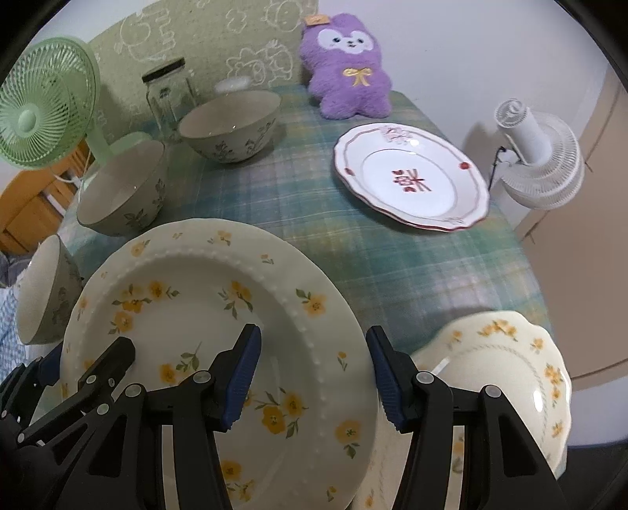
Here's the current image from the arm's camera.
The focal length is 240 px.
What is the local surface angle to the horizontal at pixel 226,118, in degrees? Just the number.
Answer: 52
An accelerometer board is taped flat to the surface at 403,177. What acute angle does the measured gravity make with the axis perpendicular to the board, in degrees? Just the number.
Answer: 1
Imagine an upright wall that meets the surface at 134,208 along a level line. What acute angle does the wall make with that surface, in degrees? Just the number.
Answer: 17
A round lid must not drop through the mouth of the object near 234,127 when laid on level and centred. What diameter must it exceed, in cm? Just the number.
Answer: 11.3
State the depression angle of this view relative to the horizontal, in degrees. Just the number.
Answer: 59
